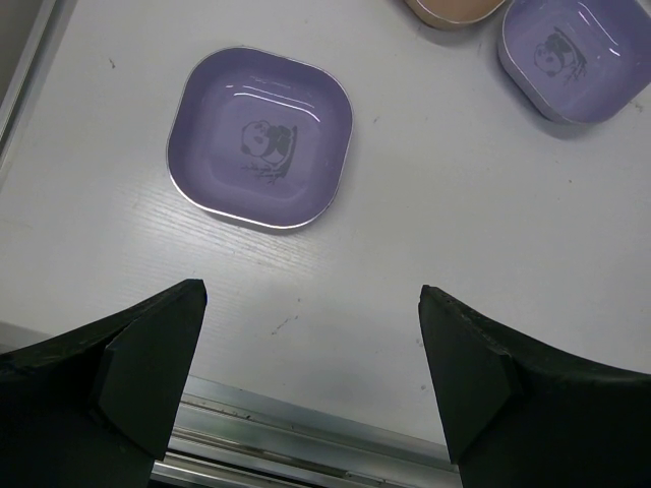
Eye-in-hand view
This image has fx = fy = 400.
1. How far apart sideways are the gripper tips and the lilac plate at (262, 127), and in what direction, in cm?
5 centimeters to the left.
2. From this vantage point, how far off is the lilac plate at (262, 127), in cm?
36 centimeters.
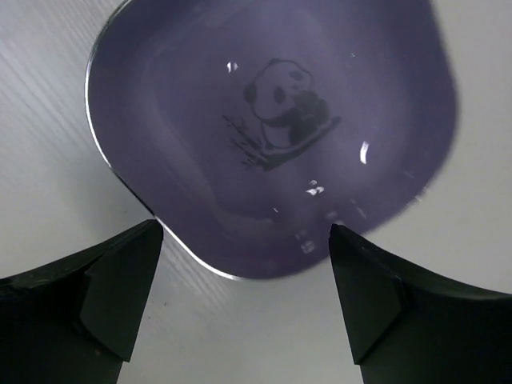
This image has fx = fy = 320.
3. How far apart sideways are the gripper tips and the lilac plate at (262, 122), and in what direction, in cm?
1 centimeter to the right.
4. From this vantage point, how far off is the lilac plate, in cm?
16 centimeters.
